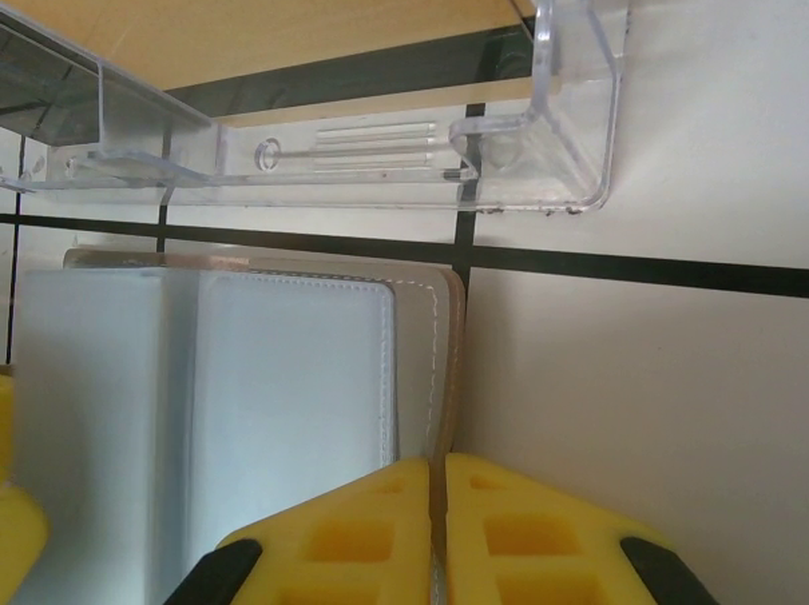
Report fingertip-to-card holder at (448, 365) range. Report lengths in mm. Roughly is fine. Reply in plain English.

Around 21 mm to the card holder at (448, 365).

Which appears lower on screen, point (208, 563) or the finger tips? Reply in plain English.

Point (208, 563) is lower in the frame.

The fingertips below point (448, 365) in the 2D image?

Yes.

